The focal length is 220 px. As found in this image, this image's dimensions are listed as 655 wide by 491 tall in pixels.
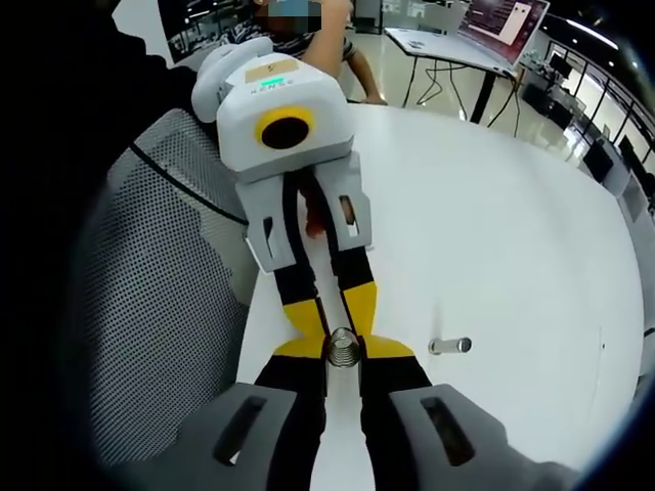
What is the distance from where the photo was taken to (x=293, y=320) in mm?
136

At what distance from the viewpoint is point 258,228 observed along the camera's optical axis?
131 mm

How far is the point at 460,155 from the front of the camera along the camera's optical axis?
0.302 m

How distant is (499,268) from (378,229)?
0.529 feet

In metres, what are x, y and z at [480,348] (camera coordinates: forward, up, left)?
(0.166, -0.108, -0.149)

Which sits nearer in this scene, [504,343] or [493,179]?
[504,343]

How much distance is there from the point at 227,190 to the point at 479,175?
0.355 meters

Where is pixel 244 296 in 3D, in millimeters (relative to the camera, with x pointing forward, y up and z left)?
(225, -60, 103)

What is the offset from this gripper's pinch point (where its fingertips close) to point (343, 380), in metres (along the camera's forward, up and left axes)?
(0.041, -0.061, -0.003)

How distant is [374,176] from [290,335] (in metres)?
0.221

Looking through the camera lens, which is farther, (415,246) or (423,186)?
(423,186)

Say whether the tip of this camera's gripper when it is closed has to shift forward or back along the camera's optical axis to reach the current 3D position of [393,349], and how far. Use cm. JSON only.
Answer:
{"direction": "back", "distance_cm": 3.7}

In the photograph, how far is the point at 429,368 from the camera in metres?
0.164

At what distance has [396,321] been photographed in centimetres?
19.0

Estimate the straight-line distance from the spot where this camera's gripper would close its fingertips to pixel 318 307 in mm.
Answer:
27

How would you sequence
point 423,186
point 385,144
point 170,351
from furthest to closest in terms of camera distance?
point 385,144 → point 423,186 → point 170,351

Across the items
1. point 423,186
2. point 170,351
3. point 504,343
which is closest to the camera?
point 170,351

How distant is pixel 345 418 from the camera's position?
0.483 feet

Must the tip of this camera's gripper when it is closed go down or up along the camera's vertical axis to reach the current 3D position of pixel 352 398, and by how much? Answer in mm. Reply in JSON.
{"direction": "down", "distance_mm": 77}

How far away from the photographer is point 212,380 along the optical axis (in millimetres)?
167

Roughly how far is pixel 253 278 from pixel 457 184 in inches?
11.88

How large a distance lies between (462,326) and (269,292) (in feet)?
0.660

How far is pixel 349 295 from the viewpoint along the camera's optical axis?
140 millimetres

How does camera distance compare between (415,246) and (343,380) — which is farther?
(415,246)

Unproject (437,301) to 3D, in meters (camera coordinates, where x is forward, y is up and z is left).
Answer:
(0.196, -0.059, -0.103)

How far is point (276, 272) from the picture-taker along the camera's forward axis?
13.5cm

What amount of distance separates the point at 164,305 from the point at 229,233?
101 mm
